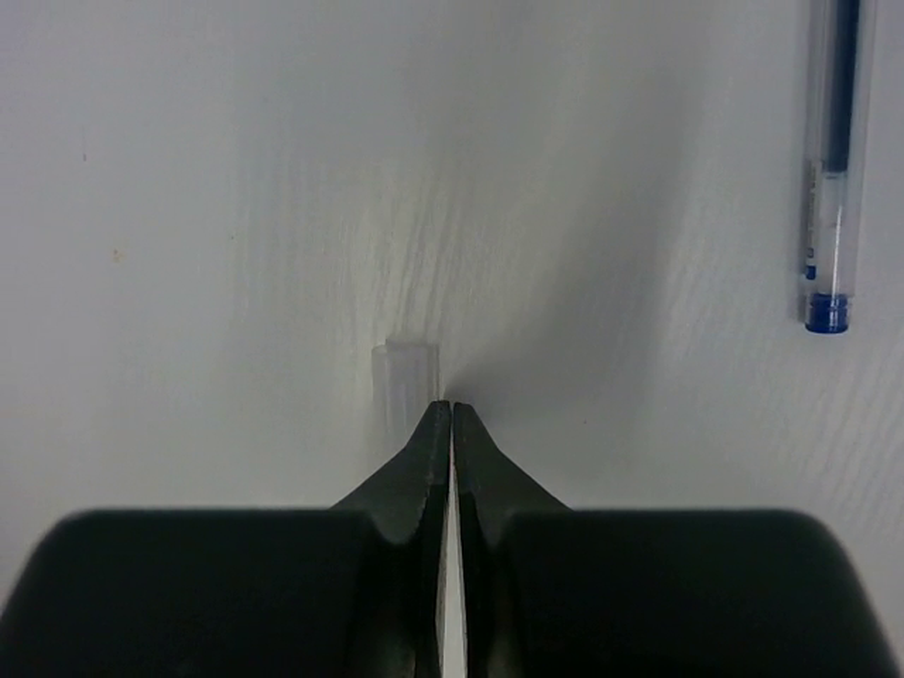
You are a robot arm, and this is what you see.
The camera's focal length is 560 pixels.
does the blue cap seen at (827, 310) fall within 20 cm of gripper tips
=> yes
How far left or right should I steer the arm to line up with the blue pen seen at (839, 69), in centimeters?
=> right 7.9 cm
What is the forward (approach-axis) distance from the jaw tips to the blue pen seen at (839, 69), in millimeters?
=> 33 mm
